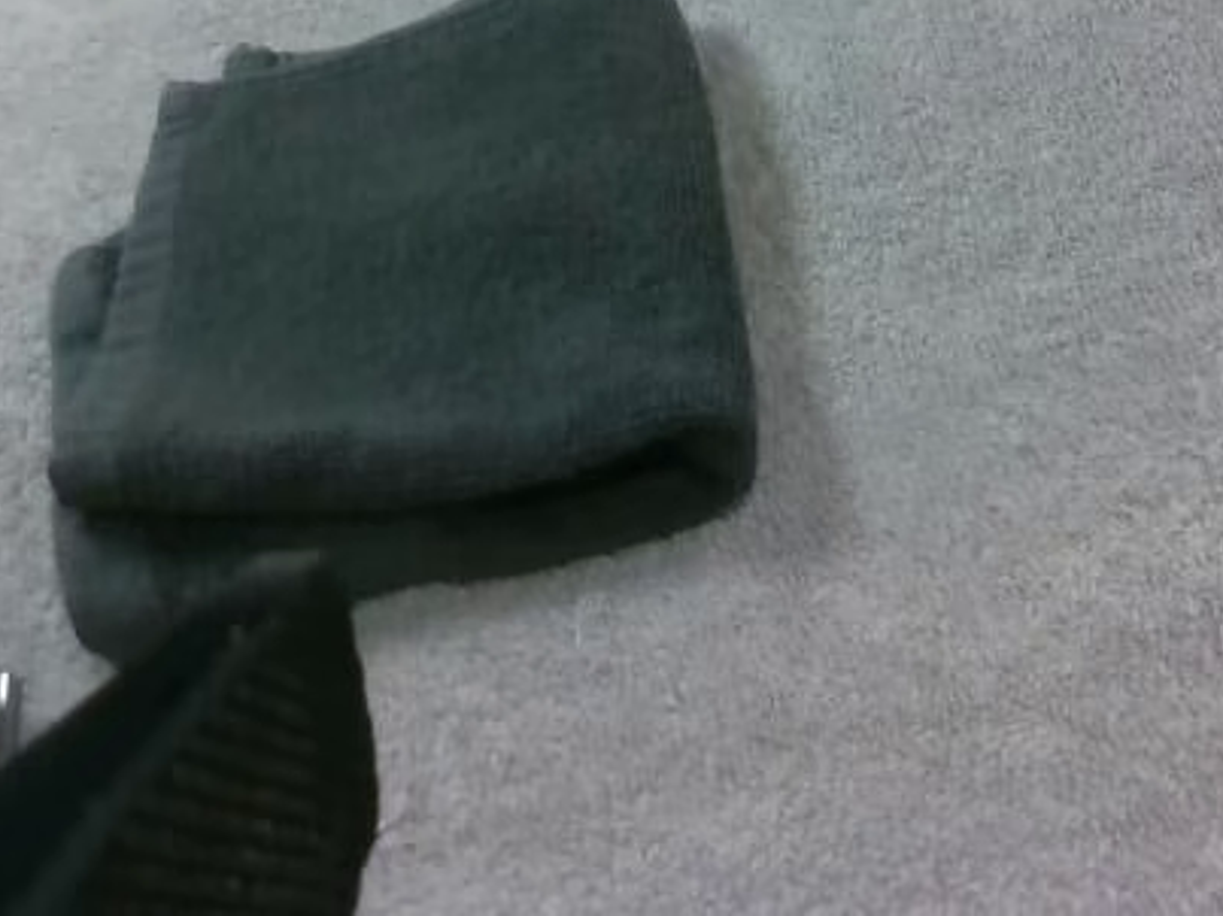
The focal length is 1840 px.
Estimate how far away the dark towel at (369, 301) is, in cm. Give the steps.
Actual size ≈ 13.7 cm
Edge pixels: (56, 367), (727, 228)
Size in pixels = sqrt((727 - 56)^2 + (367 - 228)^2) = 685 px
Distance = focal length * actual size / size in pixels = 1840 * 13.7 / 685 = 36.8 cm
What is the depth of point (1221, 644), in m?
0.31
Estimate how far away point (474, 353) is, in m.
0.34
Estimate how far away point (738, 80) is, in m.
0.42
